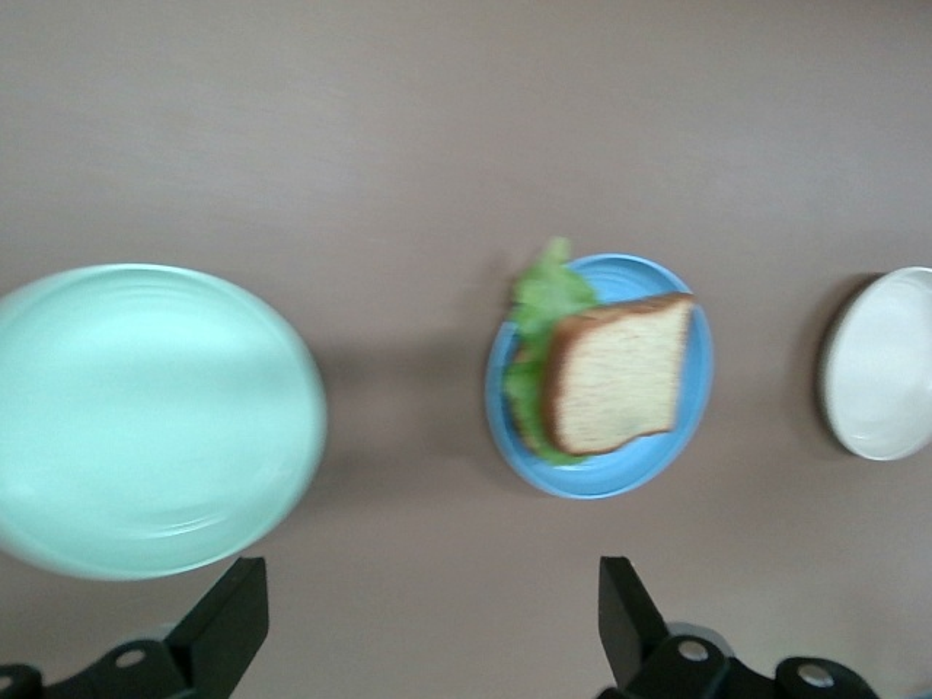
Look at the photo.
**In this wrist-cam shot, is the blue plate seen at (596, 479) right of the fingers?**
Yes

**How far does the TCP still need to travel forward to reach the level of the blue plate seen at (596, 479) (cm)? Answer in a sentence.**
Along the gripper's pointing direction, the blue plate seen at (596, 479) lies ahead of the fingertips by 30.7 cm.

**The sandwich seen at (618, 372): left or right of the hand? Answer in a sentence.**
The side of the gripper that the sandwich seen at (618, 372) is on is the right.

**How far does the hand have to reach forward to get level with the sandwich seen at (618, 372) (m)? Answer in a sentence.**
To be level with the sandwich seen at (618, 372), the gripper must still advance 0.248 m.

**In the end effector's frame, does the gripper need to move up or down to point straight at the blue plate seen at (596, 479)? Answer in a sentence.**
In the tool frame, the vertical direction toward the blue plate seen at (596, 479) is down.

